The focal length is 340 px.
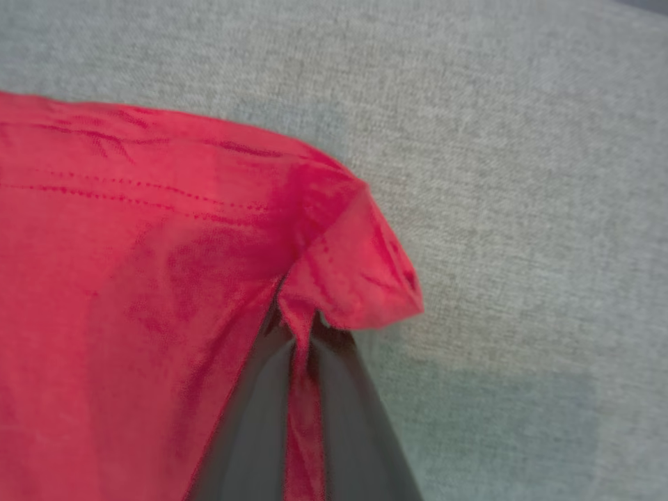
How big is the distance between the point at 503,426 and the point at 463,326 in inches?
1.30

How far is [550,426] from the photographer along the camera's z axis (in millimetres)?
107

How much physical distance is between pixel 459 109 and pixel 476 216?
0.03m

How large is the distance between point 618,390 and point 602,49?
0.10 metres

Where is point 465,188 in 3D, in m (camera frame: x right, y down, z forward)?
(0.037, -0.017, 0.102)

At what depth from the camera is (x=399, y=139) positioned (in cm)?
10.0

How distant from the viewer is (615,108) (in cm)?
10.6

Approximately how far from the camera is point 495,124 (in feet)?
0.34

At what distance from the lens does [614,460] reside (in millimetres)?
109

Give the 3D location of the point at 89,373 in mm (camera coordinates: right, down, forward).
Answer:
(-76, 39, 97)

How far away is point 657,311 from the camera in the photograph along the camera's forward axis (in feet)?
0.35

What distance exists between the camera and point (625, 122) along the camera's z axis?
0.11 m

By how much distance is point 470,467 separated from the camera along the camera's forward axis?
105 mm

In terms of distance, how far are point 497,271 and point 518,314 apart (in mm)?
13

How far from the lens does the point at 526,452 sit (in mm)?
106

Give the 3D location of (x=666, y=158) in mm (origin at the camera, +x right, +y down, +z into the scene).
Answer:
(97, -27, 107)

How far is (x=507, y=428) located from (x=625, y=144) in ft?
0.29

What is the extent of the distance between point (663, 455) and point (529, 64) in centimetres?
12.4
